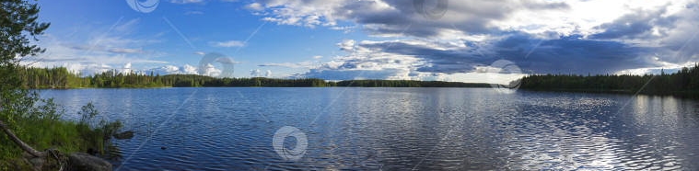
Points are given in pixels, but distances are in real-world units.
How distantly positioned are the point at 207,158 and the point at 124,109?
156 feet

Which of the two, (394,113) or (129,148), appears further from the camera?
(394,113)

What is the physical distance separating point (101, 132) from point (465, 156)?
27.9 metres

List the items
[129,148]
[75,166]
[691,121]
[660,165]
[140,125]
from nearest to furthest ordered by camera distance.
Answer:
[75,166] → [660,165] → [129,148] → [140,125] → [691,121]

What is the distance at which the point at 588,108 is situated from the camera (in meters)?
73.0

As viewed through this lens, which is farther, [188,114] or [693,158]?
[188,114]

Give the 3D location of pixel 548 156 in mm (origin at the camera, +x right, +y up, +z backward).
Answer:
(13173, -4727, -24257)

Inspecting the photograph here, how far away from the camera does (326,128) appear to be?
37.6 meters

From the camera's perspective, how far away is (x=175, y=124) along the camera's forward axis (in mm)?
40110

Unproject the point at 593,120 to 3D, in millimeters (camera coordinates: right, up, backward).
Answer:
(31764, -4606, -47789)

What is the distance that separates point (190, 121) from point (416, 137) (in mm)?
27150

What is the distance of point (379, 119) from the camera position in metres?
46.3

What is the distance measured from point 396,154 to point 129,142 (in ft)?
67.5

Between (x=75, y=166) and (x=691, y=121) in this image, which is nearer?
(x=75, y=166)

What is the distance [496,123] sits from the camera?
43725mm

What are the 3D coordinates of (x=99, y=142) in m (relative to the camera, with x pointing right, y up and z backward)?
(-17.87, -4.04, -25.52)

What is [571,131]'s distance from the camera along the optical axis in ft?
121

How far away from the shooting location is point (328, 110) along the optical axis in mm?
61243

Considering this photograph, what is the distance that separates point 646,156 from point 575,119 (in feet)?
92.5

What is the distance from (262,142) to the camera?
28.7 metres

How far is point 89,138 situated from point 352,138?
803 inches

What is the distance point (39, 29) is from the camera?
22.4 m

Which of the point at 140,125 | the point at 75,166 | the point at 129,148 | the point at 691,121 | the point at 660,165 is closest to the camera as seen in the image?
the point at 75,166
